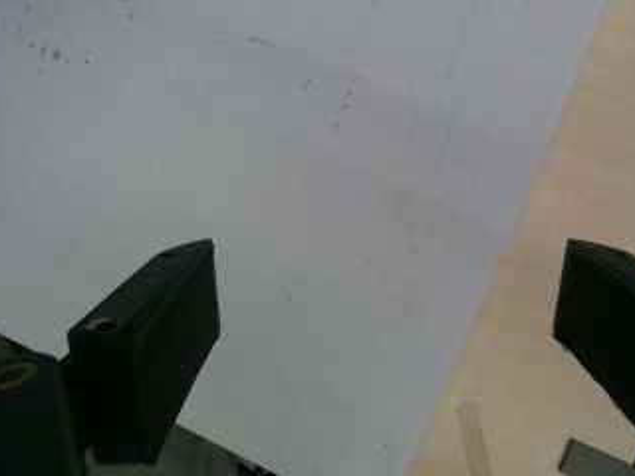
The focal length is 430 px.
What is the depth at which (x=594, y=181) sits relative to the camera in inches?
9.48

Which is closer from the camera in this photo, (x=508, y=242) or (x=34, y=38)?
(x=508, y=242)

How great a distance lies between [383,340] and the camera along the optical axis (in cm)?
24.9

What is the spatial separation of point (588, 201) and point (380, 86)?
0.140 meters

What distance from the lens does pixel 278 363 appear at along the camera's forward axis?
261 millimetres

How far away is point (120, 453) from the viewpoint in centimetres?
7.1

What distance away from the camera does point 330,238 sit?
256mm

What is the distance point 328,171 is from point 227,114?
74 mm

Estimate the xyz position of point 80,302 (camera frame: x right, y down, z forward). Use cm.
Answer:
(-15.2, 4.1, 28.7)

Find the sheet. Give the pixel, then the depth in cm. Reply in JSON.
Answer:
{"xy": [274, 147], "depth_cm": 26.4}

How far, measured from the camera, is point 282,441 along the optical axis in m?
0.259

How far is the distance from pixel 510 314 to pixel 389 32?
182 millimetres

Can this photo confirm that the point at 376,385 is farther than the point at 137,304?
Yes

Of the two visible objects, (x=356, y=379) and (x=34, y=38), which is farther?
(x=34, y=38)

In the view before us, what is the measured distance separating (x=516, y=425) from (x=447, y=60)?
8.62 inches

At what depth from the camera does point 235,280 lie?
267 mm

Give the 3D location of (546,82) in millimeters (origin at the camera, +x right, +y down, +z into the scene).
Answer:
(130, -88, 235)

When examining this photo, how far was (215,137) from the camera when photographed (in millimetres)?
272
